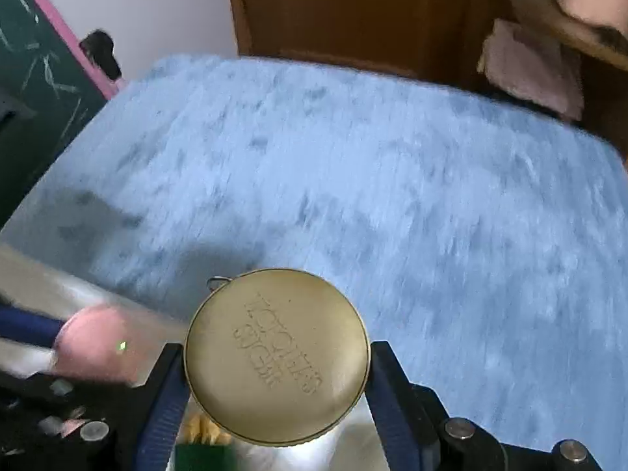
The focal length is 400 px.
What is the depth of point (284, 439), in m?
0.098
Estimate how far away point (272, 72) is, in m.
0.483
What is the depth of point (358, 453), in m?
0.223
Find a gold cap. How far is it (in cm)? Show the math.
Pixel: (277, 347)
Edge pixels: (213, 419), (340, 292)
Span in pixels = √((340 − 213)² + (419 − 292)²) = 180 px
Physical span ≈ 5.1 cm
Distance = focal length × physical span ÷ span in pixels = 400 × 5.1 ÷ 180 = 11.3 cm
